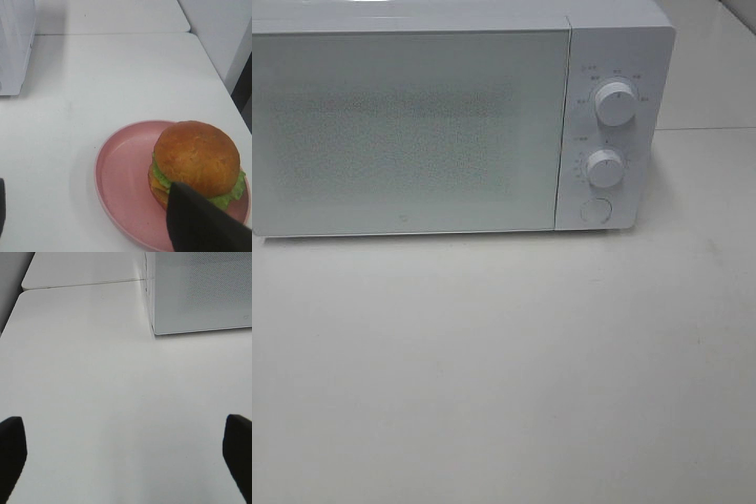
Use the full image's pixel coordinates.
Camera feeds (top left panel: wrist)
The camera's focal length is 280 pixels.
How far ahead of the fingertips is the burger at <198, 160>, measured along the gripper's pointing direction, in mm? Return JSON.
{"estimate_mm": 172}
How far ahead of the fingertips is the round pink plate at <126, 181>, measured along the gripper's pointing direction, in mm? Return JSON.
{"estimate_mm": 252}
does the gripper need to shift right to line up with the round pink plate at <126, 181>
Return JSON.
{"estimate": true}
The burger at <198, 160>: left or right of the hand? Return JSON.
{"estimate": "right"}
